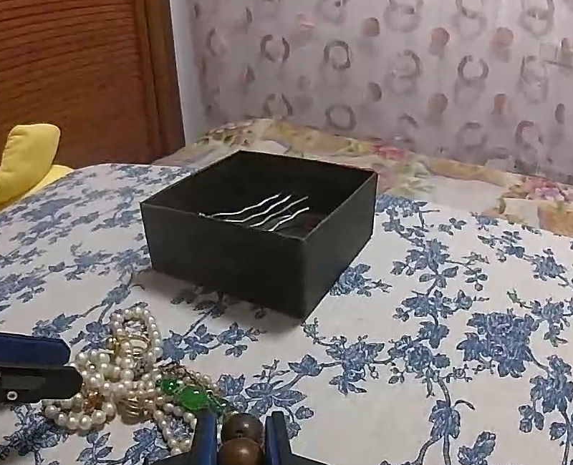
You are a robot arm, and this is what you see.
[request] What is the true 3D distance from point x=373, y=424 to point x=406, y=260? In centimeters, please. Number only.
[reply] 16.0
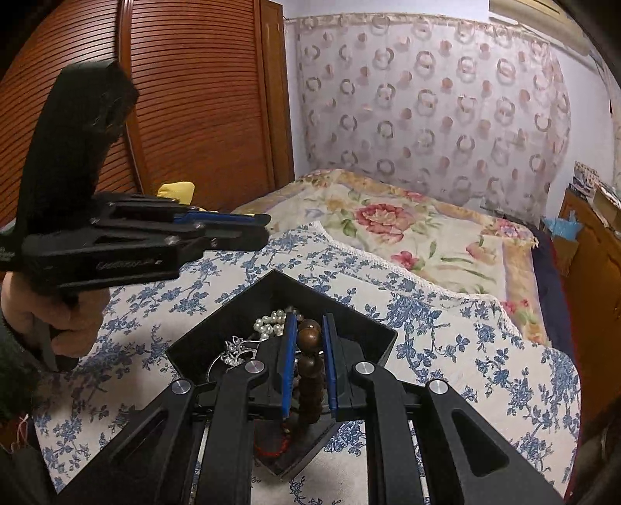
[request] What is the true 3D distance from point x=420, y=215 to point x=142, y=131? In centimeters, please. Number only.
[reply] 118.3
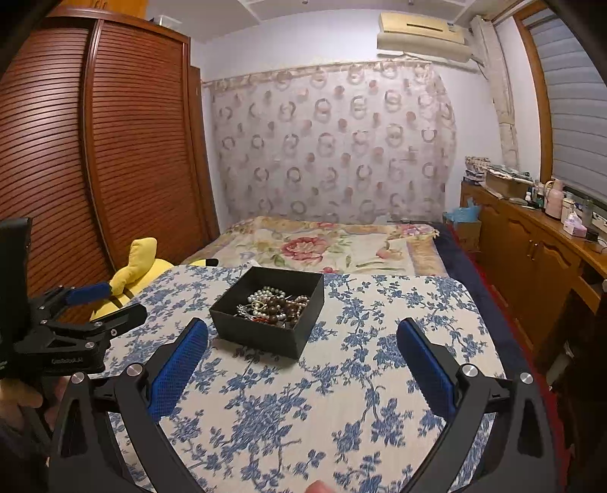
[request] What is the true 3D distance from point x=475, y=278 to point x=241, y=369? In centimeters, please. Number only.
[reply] 99.6
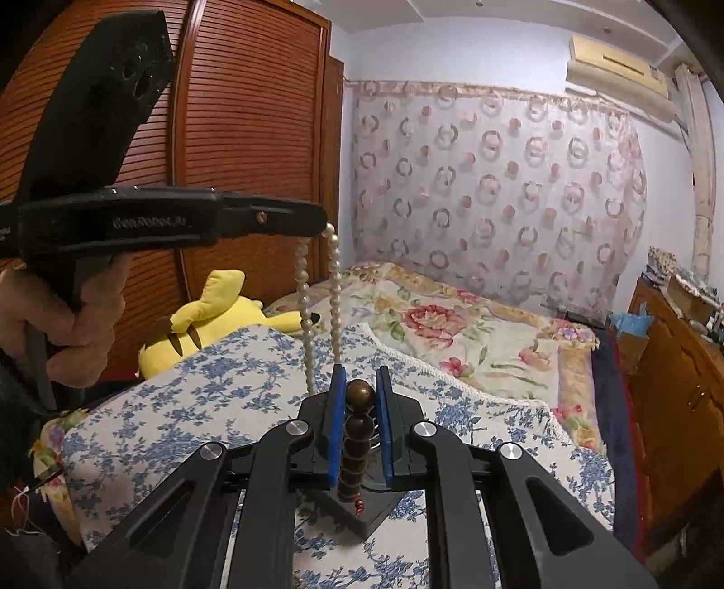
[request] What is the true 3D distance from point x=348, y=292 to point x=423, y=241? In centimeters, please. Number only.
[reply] 107.1
